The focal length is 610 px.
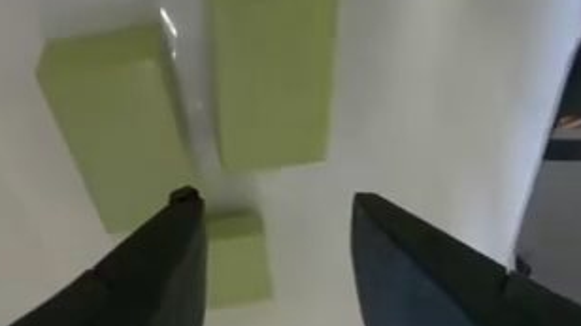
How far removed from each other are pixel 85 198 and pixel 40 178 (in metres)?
0.016

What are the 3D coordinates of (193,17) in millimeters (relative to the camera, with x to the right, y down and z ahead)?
(-25, -37, 154)

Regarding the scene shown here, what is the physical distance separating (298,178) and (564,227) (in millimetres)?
1651

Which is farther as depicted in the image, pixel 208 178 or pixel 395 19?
pixel 208 178

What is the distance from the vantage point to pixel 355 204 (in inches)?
4.21

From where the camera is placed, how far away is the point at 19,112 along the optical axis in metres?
0.164

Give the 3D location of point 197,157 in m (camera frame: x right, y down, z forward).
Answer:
(-0.029, -0.002, 0.187)

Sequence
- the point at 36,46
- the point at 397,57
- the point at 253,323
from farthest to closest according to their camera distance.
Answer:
the point at 253,323 → the point at 397,57 → the point at 36,46

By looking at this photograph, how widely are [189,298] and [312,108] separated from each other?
93 millimetres

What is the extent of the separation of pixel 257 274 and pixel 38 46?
104 mm

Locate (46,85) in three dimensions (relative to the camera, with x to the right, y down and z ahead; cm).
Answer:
(-5.9, -1.9, 14.2)

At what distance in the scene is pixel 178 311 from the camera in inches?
3.02

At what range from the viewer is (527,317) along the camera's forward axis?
0.222ft

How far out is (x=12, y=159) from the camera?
6.87 inches

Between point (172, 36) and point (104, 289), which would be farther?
point (172, 36)

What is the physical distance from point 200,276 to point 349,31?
0.095 metres

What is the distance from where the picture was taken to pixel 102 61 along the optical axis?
0.473 ft

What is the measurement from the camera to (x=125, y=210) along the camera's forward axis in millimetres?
178

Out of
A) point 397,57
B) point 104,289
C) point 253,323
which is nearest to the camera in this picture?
point 104,289

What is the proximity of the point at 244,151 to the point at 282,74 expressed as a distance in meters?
0.029

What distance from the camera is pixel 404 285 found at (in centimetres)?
8.6

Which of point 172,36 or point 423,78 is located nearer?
point 172,36

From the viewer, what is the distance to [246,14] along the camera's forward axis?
14.3cm
